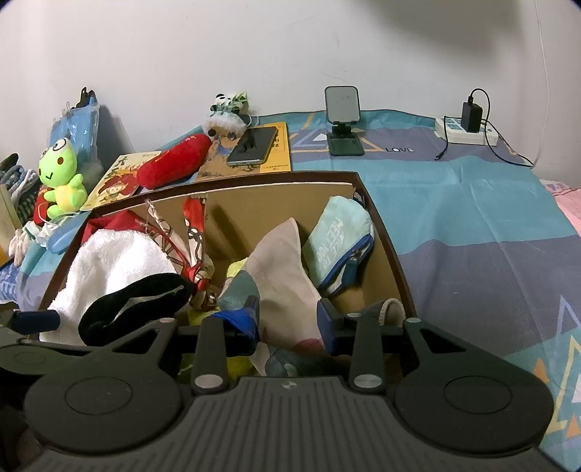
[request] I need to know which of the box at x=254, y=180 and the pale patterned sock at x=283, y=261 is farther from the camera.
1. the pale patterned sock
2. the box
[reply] 2.
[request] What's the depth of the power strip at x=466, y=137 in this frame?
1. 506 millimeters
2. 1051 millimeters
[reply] 1.
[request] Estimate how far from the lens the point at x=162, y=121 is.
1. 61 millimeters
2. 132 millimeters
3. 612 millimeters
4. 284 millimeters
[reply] 3.
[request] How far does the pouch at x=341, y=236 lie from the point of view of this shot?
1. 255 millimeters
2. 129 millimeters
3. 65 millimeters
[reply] 1.
